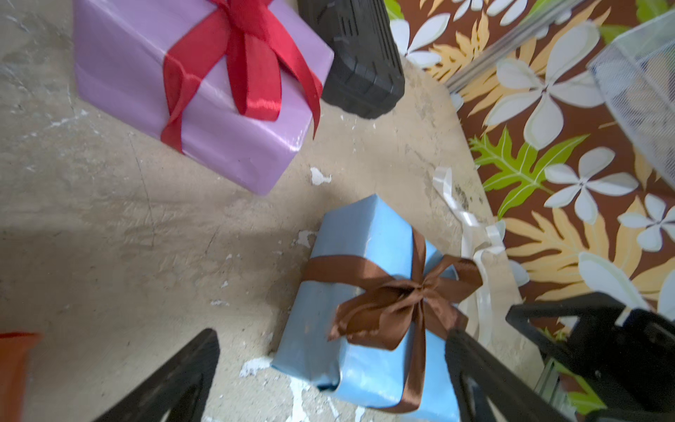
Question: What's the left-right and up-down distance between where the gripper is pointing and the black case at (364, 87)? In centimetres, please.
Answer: Needs 3.6 cm right and 8.2 cm up to point at the black case at (364, 87).

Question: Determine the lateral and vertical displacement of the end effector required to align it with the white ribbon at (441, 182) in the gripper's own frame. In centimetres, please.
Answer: Aligning the claw with the white ribbon at (441, 182) in the gripper's own frame takes 19.7 cm right and 7.0 cm down.

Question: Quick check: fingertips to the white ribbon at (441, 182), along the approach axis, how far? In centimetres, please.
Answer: I'd say 35.2 cm.

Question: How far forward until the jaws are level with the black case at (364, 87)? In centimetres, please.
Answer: That'd be 27.0 cm.

